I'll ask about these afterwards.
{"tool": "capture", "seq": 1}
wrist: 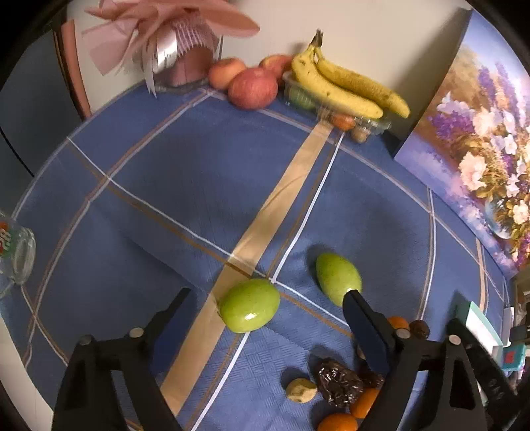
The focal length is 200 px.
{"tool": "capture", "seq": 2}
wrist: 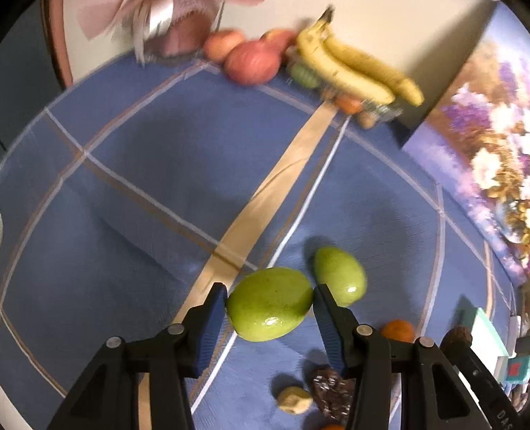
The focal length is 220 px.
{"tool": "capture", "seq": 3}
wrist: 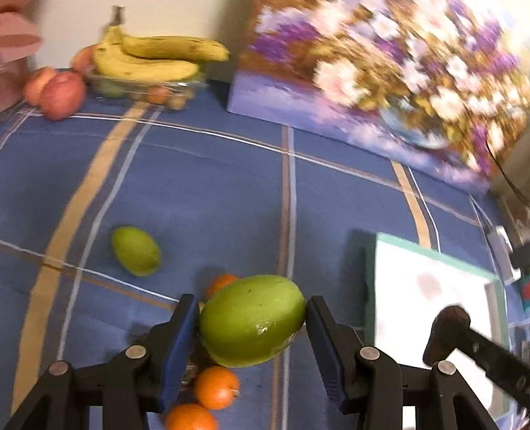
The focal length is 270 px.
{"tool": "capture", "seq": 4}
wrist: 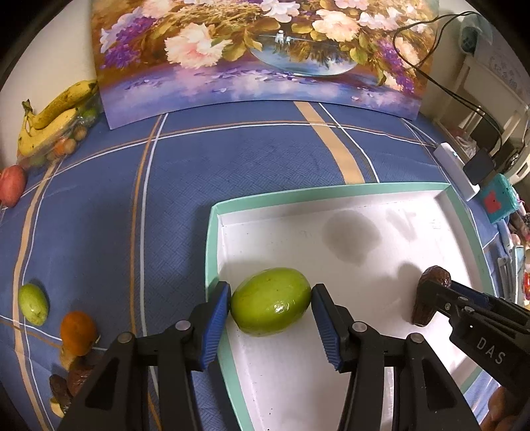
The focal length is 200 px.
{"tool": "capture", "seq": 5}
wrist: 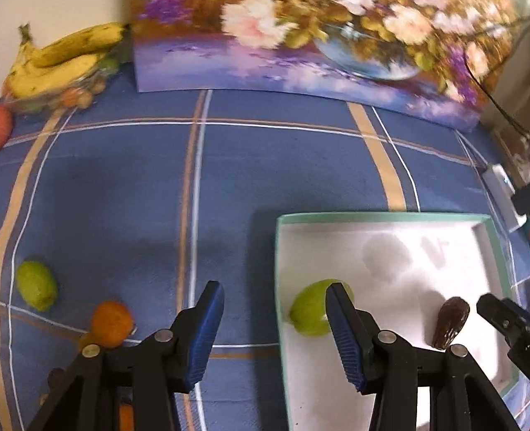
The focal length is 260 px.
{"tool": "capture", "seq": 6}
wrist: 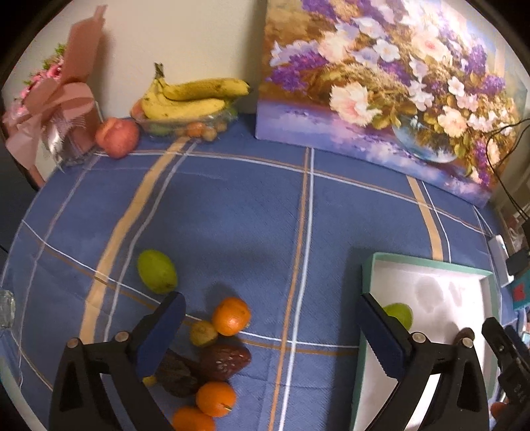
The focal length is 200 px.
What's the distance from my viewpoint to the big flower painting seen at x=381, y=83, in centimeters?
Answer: 21 cm
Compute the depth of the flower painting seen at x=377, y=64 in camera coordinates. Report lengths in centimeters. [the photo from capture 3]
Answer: 33 cm
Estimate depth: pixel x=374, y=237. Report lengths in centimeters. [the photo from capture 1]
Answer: 22 cm
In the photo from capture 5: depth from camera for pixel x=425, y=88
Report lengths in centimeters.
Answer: 30 cm
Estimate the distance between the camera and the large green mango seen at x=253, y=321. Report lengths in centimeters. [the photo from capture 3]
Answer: 10 cm
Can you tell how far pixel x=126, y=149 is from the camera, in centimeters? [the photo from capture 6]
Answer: 28 cm
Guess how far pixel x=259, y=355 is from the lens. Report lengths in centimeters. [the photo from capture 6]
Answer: 16 cm
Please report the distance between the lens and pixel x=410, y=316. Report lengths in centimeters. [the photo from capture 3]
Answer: 27 cm
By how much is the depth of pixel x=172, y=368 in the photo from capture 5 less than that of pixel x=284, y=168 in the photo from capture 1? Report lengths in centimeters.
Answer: 17 cm
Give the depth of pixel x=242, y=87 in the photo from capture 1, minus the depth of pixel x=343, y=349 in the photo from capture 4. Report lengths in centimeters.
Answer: 18 cm
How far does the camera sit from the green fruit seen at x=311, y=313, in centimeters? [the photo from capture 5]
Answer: 16 cm
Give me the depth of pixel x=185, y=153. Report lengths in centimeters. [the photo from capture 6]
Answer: 30 cm
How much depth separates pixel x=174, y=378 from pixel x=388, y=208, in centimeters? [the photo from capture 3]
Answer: 29 cm
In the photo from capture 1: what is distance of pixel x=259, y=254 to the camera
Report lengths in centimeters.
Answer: 19 cm
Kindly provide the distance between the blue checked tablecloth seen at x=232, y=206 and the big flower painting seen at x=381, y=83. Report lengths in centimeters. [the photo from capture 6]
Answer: 29 cm
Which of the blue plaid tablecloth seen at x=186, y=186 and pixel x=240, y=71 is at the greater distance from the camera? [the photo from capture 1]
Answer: pixel x=240, y=71
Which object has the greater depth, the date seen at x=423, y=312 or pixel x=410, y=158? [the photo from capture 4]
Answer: pixel x=410, y=158
